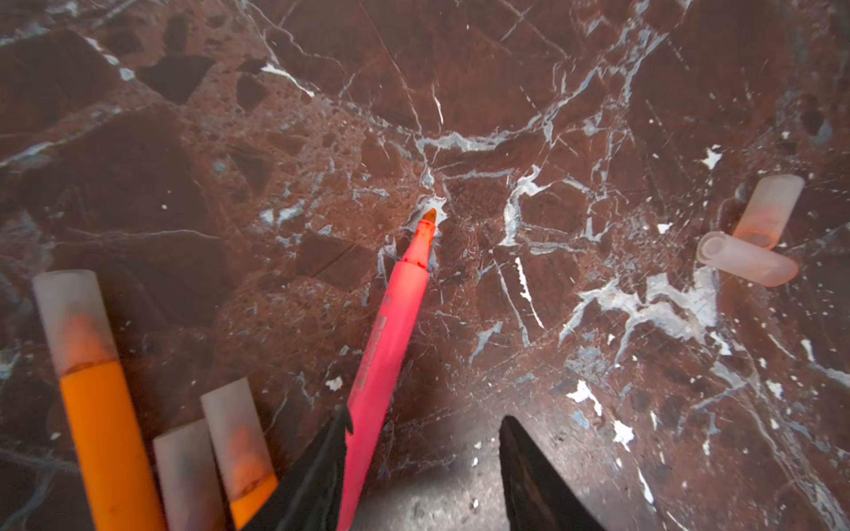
[request] Facing the camera, which way do I nudge the orange pen @ (x=125, y=507) so it gets nearer the pink pen @ (x=373, y=388), my right or left?
[reply] left
[request] Suppose the robot is aiming for the pink pen @ (x=373, y=388) but is positioned above the orange pen @ (x=125, y=507) by mistake. To fix this, should it move right or left?
[reply] right
[request] Which edge of the translucent pen cap @ (x=240, y=447), right or left as the camera sees it, should a person grab to hold it at the end nearest the gripper?
[reply] right
